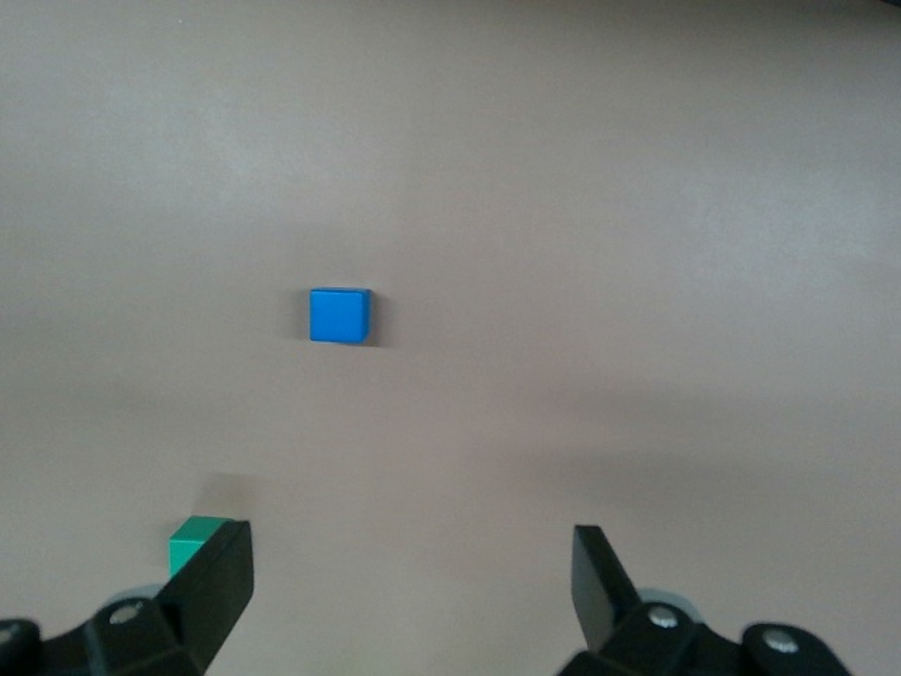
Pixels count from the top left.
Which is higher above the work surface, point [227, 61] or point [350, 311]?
point [350, 311]
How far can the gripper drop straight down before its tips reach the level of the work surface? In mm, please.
412
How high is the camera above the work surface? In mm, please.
565
